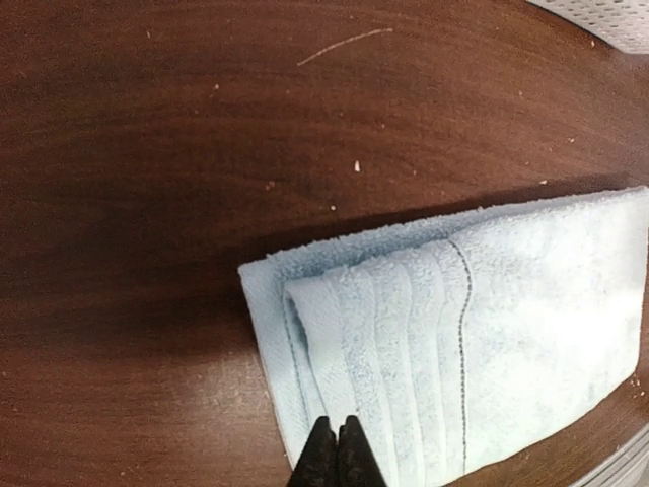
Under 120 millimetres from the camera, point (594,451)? No
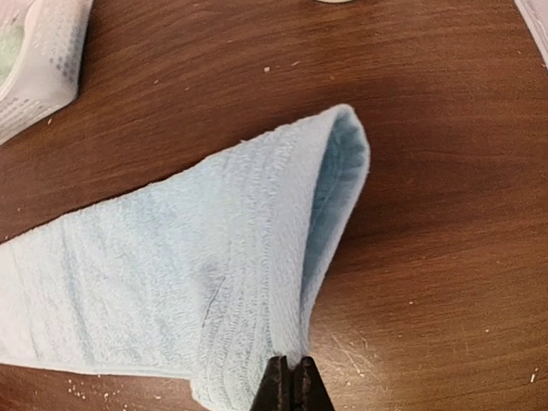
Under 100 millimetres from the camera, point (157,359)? No
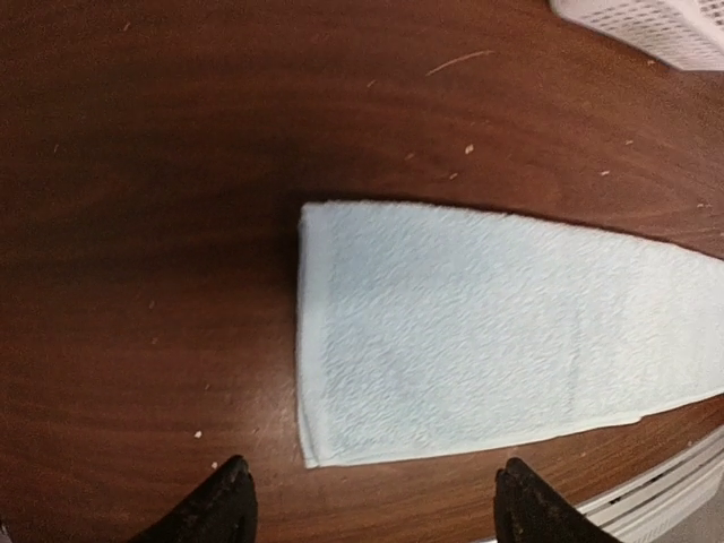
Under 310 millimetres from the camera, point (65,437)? Yes
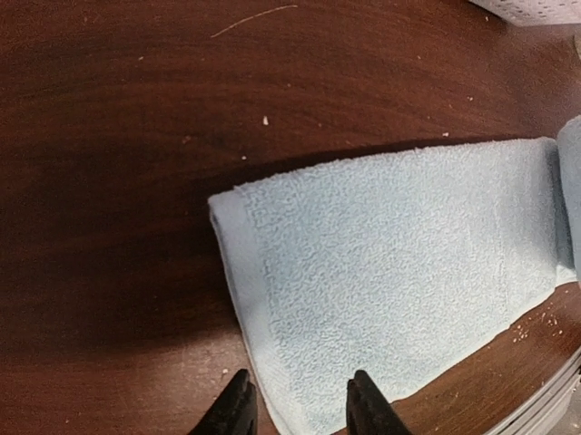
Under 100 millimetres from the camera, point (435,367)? No
